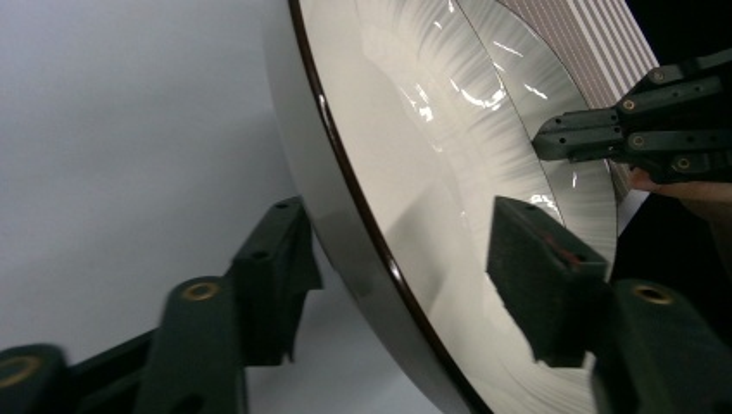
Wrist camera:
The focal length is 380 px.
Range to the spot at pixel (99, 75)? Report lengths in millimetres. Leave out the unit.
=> 135
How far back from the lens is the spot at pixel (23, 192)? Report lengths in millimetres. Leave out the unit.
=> 115
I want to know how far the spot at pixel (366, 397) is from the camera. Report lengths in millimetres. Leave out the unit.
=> 155
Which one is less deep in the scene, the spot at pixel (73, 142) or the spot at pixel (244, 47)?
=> spot at pixel (73, 142)
